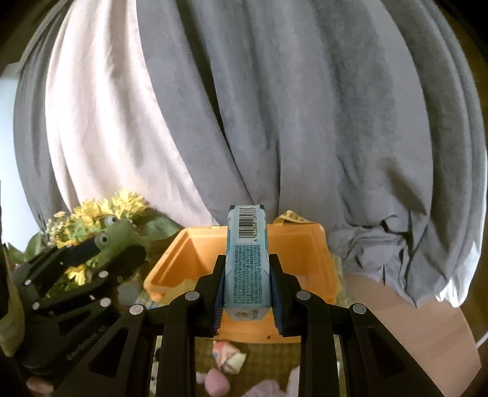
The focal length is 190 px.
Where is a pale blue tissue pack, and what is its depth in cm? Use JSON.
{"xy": [247, 259], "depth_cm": 10.2}
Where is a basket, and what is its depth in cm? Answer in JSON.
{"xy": [305, 245], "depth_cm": 37.2}
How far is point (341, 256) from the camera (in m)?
0.424
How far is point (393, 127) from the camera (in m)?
0.212
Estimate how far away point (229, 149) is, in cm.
32.8
